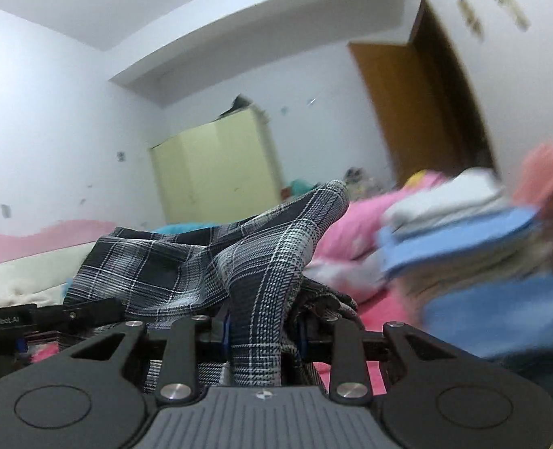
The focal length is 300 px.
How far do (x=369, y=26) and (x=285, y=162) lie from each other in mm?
1594

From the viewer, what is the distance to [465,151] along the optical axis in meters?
2.231

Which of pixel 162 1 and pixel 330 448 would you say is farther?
pixel 162 1

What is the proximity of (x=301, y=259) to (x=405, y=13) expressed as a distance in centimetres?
299.9

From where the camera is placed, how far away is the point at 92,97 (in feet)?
6.423

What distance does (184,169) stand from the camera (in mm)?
2471

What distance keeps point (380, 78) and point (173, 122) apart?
2080 millimetres

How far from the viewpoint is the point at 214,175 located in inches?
96.24

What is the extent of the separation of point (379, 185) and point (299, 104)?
1.029 metres

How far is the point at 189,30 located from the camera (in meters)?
1.937

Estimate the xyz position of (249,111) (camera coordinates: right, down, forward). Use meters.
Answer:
(-0.218, -0.939, 2.363)

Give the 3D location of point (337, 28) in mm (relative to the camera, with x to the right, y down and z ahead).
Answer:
(594, -1863, 2378)

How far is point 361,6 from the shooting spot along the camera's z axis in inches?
88.79

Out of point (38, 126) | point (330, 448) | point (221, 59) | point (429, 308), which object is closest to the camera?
point (330, 448)

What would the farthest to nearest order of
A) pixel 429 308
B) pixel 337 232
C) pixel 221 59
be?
pixel 221 59 → pixel 337 232 → pixel 429 308

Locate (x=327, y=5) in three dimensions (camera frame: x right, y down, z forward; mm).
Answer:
(512, -2082, 2284)

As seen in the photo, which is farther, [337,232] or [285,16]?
[285,16]

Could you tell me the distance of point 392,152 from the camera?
2181 mm

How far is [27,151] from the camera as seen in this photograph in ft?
4.314

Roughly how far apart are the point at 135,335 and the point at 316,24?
306.8 cm

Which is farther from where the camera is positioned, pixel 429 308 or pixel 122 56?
pixel 122 56

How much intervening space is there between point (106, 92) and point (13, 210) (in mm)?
1466

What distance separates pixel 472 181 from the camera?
0.427m
